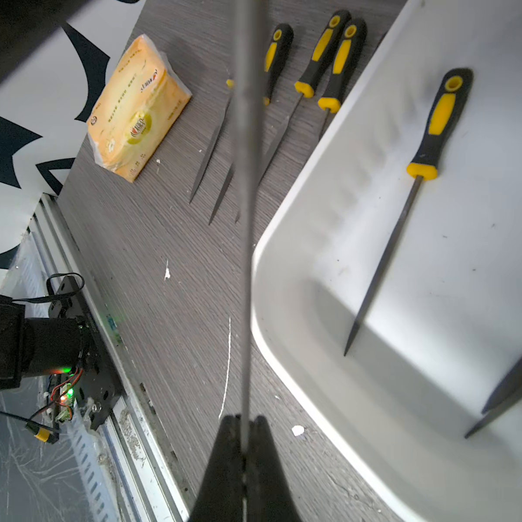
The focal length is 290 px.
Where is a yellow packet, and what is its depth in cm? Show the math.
Location: (145, 96)
Edge pixels: (98, 164), (167, 60)
Span in the image = sqrt((167 - 98)**2 + (164 - 60)**2) = 125 px
Physical span ~ 13.4 cm
Depth = focal length * physical span / span in the image = 290 * 13.4 / 125 = 31.1 cm
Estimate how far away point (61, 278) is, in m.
0.446
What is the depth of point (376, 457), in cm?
13.0
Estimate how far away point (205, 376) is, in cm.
26.5
